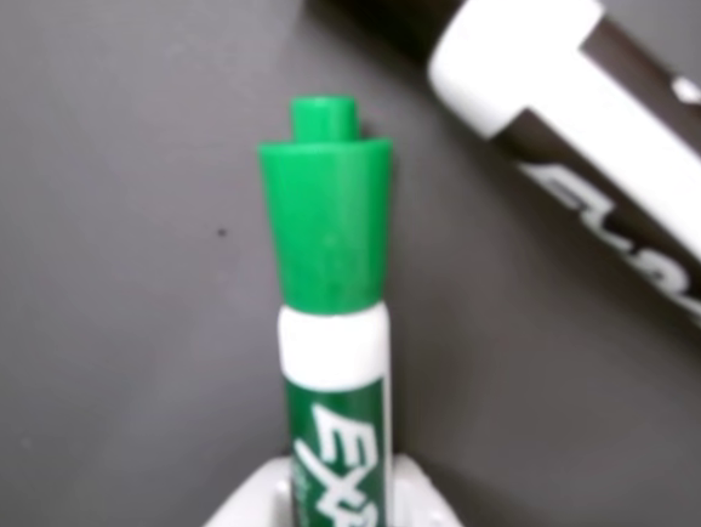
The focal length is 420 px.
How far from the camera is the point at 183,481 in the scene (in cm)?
11.2

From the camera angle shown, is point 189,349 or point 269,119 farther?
point 189,349

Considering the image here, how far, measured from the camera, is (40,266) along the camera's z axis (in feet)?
0.325

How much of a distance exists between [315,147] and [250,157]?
26 millimetres

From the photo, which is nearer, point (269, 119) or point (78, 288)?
point (269, 119)

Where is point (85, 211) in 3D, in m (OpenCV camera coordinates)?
(-0.057, -0.011, 0.091)

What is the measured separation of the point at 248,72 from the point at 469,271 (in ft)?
0.172

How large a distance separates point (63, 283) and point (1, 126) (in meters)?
0.036

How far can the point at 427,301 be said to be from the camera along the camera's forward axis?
0.261 feet

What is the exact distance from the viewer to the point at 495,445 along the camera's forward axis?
0.087 metres

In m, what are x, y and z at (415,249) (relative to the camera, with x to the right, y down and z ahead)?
(0.012, -0.003, 0.077)

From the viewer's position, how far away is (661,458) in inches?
3.13

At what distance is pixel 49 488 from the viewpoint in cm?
12.8

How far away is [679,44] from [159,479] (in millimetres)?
143

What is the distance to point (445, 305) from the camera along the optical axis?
3.12 inches

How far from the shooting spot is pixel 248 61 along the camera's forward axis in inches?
2.84

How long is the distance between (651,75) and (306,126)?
0.137 ft

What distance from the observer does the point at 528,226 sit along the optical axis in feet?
0.228

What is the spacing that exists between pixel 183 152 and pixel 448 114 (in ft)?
0.163

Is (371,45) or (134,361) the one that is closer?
(371,45)

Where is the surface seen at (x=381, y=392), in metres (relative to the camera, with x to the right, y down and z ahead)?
(0.005, 0.022, 0.071)
